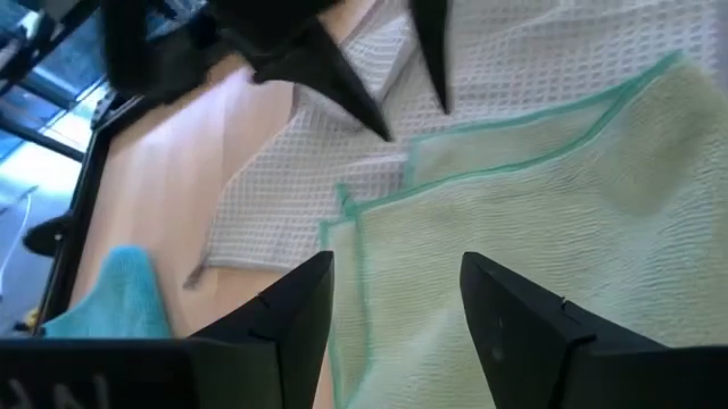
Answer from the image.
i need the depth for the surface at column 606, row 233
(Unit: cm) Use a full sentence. The surface at column 606, row 233 is at a depth of 17.8 cm.
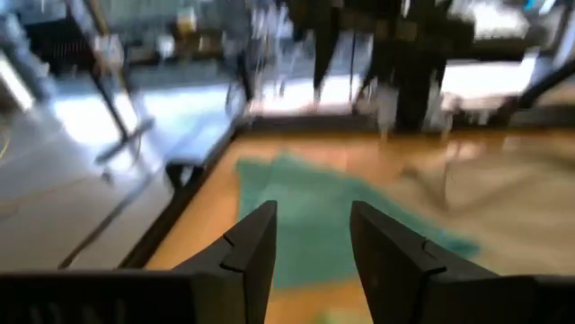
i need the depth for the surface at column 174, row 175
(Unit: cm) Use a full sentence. The surface at column 174, row 175 is at a depth of 51.7 cm.
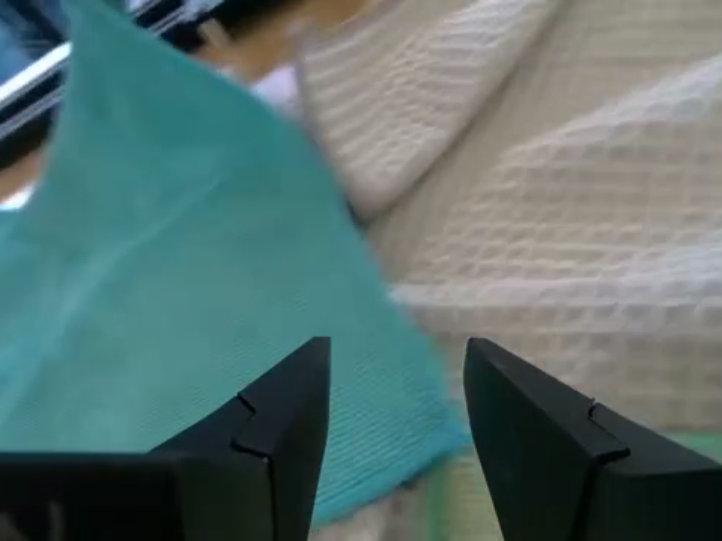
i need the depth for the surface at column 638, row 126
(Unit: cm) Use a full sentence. The surface at column 638, row 126 is at a depth of 14.4 cm.
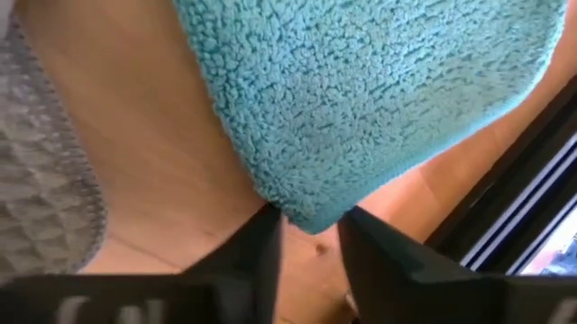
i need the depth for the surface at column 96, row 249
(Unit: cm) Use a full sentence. The surface at column 96, row 249 is at a depth of 7.8 cm.
